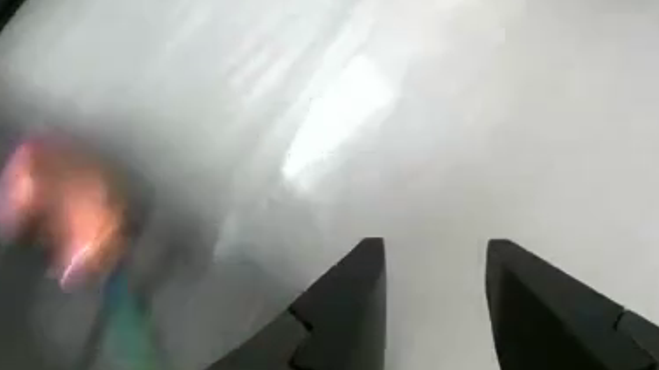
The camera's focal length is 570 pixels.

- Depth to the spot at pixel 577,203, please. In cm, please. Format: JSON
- {"answer_cm": 26.5}
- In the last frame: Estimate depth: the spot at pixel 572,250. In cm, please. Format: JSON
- {"answer_cm": 26.3}
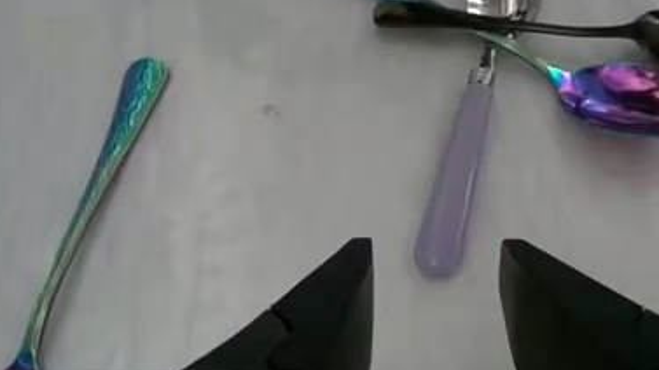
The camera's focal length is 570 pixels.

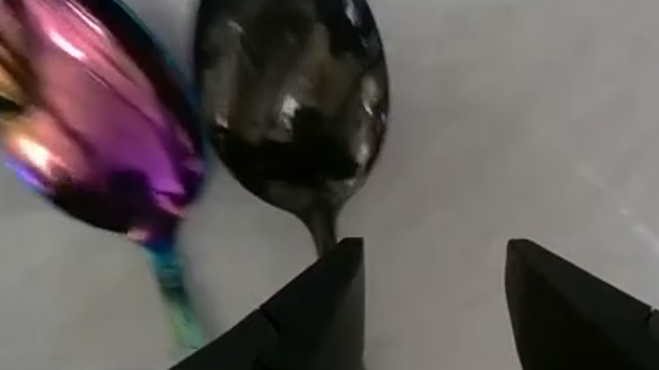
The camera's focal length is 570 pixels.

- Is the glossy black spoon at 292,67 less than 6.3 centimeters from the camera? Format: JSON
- {"answer": false}
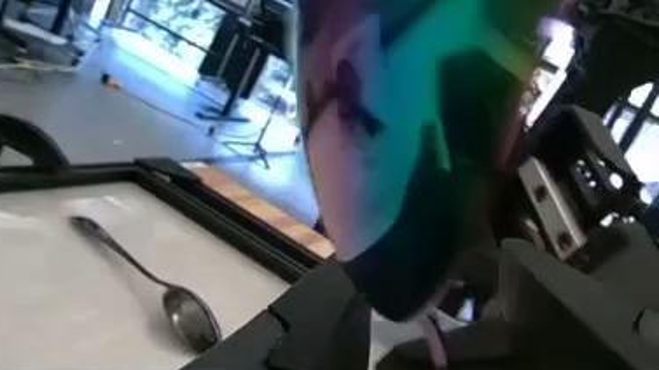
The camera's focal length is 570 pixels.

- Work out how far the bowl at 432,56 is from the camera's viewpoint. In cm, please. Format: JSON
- {"answer_cm": 6.9}
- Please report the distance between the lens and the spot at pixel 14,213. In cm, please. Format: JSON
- {"answer_cm": 50.5}
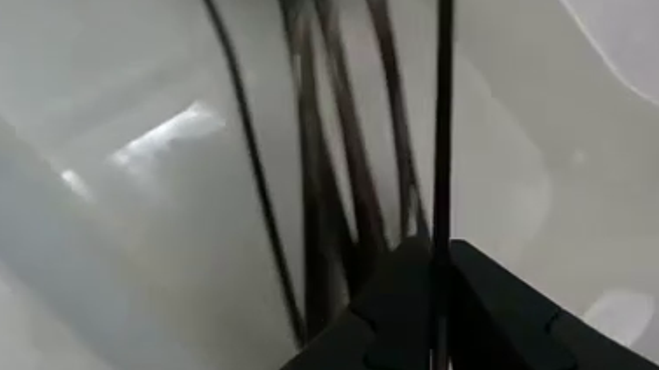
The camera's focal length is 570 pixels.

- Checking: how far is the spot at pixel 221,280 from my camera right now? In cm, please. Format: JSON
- {"answer_cm": 18.9}
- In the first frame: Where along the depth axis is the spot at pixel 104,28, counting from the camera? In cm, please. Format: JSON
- {"answer_cm": 29.6}
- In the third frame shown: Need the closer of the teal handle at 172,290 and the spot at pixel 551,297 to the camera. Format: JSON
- {"answer": "spot at pixel 551,297"}
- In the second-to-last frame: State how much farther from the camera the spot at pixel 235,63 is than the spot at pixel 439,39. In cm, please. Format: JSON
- {"answer_cm": 369.9}
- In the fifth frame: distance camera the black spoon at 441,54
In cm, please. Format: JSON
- {"answer_cm": 19.3}
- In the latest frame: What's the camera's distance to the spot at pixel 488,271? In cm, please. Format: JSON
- {"answer_cm": 8.8}
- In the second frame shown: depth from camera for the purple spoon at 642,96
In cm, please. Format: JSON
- {"answer_cm": 22.5}
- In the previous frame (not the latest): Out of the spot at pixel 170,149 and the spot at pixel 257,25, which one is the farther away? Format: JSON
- {"answer": "spot at pixel 257,25"}
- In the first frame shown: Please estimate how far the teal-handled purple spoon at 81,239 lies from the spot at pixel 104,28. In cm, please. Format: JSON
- {"answer_cm": 10.7}
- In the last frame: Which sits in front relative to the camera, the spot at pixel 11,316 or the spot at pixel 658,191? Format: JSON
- {"answer": "spot at pixel 11,316"}
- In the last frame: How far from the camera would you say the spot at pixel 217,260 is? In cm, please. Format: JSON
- {"answer_cm": 18.9}
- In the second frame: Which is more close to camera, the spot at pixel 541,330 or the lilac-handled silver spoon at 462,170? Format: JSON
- {"answer": "spot at pixel 541,330"}
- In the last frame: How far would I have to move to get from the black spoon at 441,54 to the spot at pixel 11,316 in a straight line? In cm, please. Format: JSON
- {"answer_cm": 15.8}
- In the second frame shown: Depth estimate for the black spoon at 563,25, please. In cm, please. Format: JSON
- {"answer_cm": 26.9}
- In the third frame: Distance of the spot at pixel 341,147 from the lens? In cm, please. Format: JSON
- {"answer_cm": 15.0}
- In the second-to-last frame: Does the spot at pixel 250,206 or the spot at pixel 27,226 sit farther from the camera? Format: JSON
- {"answer": "spot at pixel 250,206"}
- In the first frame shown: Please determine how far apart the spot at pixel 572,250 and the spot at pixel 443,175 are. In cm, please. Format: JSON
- {"answer_cm": 7.2}
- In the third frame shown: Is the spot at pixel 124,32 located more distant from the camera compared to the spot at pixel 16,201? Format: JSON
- {"answer": false}
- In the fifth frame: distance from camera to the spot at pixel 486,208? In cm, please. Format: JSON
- {"answer_cm": 20.4}
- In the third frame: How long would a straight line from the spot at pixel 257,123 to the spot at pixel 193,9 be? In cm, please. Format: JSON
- {"answer_cm": 3.8}
